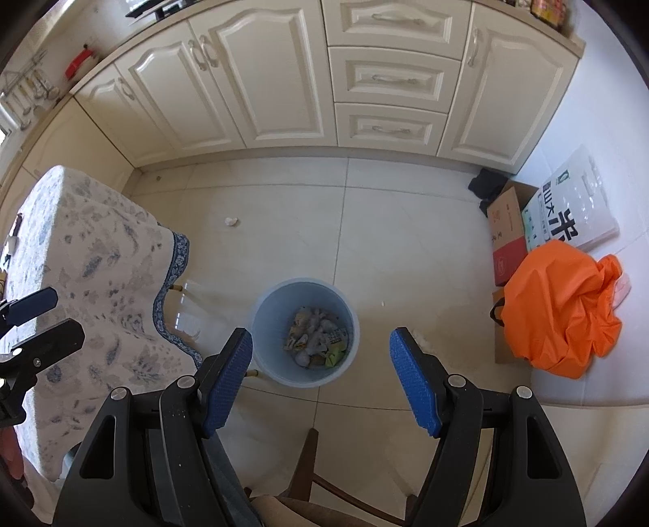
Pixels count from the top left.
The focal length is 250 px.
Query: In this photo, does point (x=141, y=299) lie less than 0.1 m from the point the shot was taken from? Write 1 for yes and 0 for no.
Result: 0
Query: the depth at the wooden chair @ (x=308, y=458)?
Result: 0.466 m
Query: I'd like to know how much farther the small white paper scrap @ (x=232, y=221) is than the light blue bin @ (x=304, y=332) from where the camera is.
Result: 0.224 m
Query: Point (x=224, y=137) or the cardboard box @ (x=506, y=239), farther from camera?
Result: Point (x=224, y=137)
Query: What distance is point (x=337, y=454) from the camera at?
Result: 0.616 m
